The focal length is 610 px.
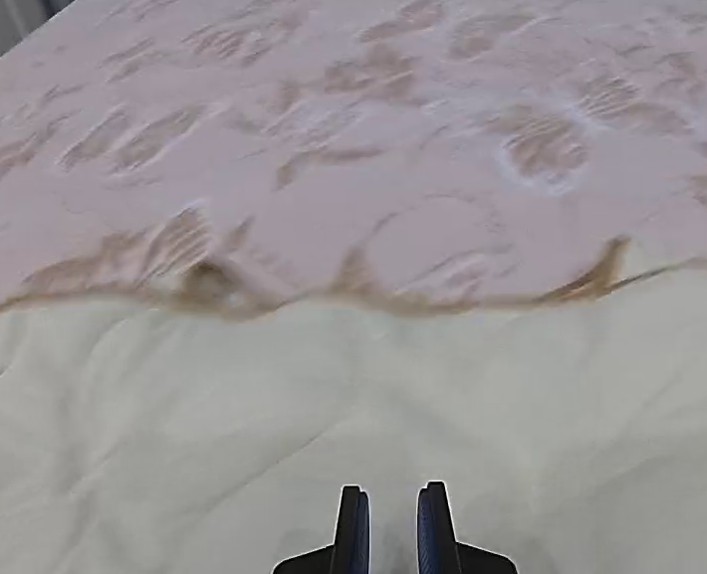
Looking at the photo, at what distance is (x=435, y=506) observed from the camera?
0.11 meters

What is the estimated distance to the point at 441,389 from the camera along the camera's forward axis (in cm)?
19.8

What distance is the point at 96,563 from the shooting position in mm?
168

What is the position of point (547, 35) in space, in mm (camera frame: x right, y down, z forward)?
(148, -202, 443)

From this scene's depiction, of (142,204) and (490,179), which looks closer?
(490,179)

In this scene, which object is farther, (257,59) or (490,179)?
(257,59)

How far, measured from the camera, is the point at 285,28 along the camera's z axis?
0.54 meters

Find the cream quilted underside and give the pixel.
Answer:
(687, 442)

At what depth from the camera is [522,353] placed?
202mm

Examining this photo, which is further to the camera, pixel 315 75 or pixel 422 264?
pixel 315 75

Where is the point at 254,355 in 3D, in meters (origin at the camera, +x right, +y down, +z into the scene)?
(-0.037, 0.025, 0.225)

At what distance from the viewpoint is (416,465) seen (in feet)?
0.59

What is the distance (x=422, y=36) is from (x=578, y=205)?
255 millimetres

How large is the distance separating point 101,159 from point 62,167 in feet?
0.12

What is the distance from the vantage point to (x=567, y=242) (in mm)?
269

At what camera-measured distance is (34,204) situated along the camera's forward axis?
401 millimetres

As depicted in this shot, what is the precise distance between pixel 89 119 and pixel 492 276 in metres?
0.39
